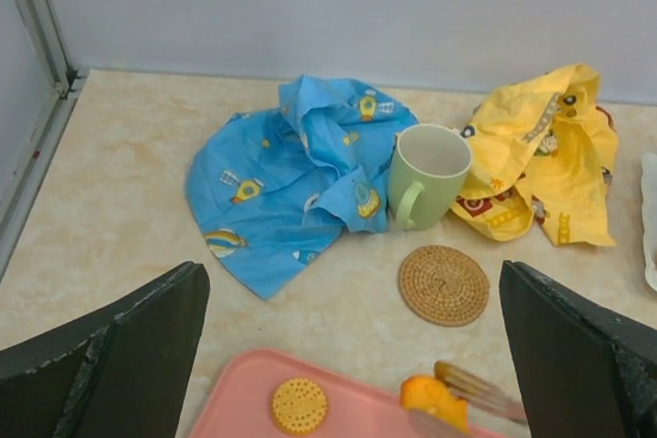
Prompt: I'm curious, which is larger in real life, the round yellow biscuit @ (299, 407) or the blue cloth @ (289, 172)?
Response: blue cloth

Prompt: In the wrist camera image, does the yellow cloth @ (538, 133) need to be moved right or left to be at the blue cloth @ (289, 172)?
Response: left

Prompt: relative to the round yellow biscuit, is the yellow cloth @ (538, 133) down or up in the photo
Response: up

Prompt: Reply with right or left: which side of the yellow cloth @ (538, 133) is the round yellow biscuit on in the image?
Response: left

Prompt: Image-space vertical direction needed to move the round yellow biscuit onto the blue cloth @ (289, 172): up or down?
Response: up

